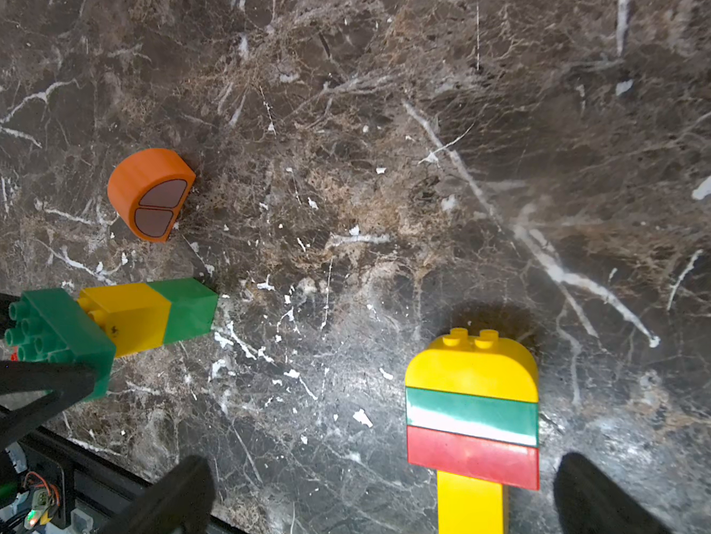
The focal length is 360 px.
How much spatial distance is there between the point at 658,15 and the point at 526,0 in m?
0.058

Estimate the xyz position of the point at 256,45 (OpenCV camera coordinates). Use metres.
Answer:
(-0.067, -0.143, 0.257)

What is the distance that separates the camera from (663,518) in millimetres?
159

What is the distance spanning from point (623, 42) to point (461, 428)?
0.604 ft

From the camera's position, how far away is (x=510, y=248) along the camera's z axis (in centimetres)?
18.5

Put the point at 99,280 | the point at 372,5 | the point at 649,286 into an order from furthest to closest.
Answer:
the point at 99,280 > the point at 372,5 > the point at 649,286

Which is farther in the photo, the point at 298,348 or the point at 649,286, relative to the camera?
the point at 298,348

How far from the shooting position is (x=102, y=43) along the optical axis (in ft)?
1.111

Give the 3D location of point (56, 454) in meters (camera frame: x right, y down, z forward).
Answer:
(-0.316, 0.187, 0.410)

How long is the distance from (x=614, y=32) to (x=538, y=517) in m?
0.229

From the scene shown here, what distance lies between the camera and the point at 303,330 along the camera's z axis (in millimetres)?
253

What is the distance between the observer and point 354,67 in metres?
0.222

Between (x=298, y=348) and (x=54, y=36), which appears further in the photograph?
(x=54, y=36)

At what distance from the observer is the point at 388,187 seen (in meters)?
0.216

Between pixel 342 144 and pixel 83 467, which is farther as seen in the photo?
pixel 83 467

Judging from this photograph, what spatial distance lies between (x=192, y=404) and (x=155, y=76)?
25.4 centimetres

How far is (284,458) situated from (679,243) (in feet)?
0.882

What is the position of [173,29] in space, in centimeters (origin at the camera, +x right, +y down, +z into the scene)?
(-14.1, -17.4, 29.6)

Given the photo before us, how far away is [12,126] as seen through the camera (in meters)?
0.421

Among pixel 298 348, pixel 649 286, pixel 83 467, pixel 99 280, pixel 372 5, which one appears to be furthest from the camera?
pixel 83 467

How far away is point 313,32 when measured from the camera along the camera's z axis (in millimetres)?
235

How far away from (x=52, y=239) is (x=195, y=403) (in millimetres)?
240

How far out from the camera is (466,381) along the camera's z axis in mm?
169
